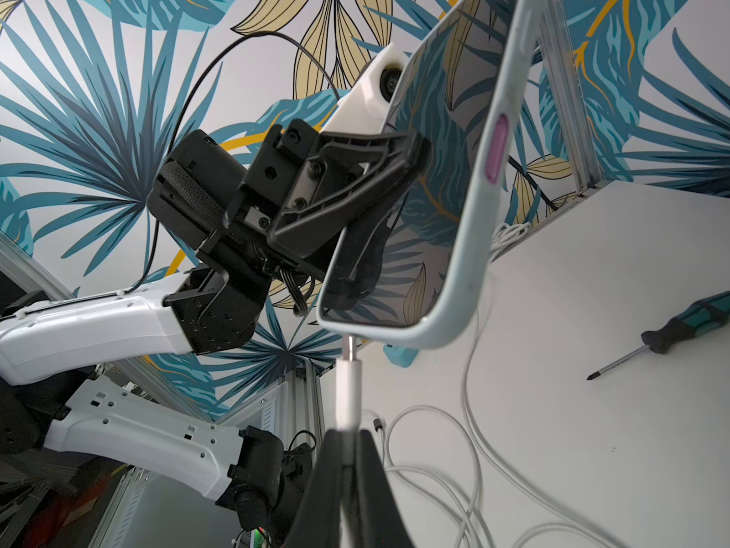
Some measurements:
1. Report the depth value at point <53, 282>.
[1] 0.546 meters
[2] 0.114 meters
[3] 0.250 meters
1
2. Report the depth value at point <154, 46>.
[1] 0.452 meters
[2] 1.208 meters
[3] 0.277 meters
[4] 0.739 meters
1
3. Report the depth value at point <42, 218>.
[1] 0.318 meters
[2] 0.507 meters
2
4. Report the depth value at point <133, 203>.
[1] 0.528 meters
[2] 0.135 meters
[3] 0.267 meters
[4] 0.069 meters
1
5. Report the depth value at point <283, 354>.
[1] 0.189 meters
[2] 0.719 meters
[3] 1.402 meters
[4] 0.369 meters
2
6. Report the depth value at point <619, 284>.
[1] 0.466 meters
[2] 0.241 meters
1
